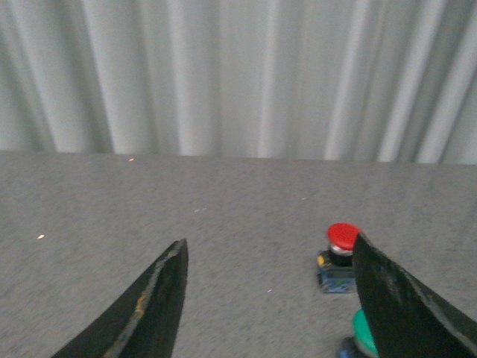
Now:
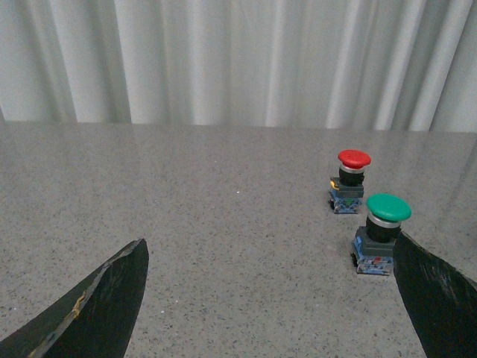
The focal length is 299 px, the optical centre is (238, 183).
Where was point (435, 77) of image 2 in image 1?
[448, 106]
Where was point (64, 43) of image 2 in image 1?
[37, 71]
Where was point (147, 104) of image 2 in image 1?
[130, 133]
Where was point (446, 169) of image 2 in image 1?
[456, 219]
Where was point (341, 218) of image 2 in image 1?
[330, 300]
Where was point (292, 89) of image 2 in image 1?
[287, 117]
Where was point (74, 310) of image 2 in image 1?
on the gripper
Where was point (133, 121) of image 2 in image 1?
[117, 151]
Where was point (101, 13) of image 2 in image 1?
[77, 36]
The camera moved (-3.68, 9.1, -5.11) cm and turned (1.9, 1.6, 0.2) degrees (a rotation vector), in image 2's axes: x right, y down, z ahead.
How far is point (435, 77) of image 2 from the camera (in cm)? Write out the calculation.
Match in image 1: (448, 106)
Lens distortion: small
With the camera's turn undone = (448, 106) rotated by (-1.9, -1.6, -0.2) degrees = (434, 117)
Shift in y = 117 - 77 = 40 px
Pixels from centre = 117 - 183 = -66 px
Depth = (focal length × move down - pixels from centre × move ahead) / shift = (299 × 9.1 - (-66) × (-5.11)) / 40 = (2720.9 - 337.26) / 40 = 2383.64 / 40 = 59.6 cm
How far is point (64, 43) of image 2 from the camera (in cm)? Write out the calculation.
Match in image 1: (37, 71)
Lens distortion: small
With the camera's turn undone = (37, 71) rotated by (-1.9, -1.6, -0.2) degrees = (27, 81)
Shift in y = 81 - 43 = 38 px
Pixels from centre = 81 - 183 = -102 px
Depth = (focal length × move down - pixels from centre × move ahead) / shift = (299 × 9.1 - (-102) × (-5.11)) / 38 = (2720.9 - 521.22) / 38 = 2199.68 / 38 = 57.9 cm
